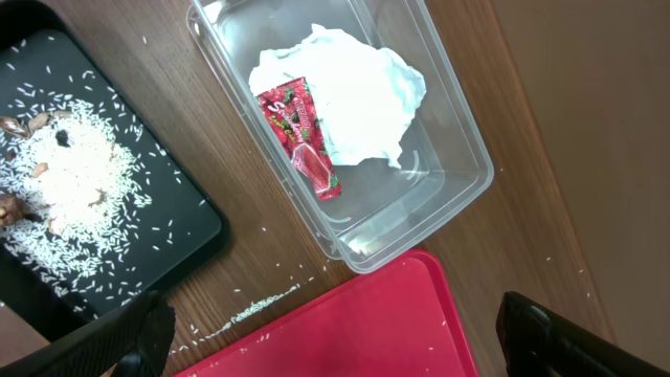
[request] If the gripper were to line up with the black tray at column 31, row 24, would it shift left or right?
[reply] left
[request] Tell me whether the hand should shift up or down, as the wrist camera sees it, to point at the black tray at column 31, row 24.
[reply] up
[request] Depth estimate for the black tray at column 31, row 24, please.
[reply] 31.0 centimeters
